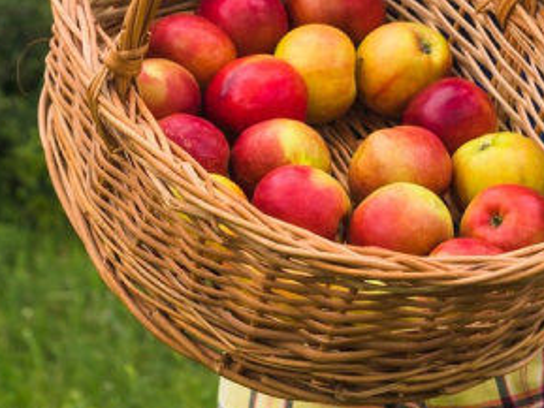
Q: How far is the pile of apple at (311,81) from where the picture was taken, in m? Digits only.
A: 1.52
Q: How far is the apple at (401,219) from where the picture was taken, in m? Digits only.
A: 1.36
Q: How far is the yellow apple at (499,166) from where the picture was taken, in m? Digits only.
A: 1.41
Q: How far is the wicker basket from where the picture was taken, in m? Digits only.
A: 1.23
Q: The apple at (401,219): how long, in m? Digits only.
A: 0.07
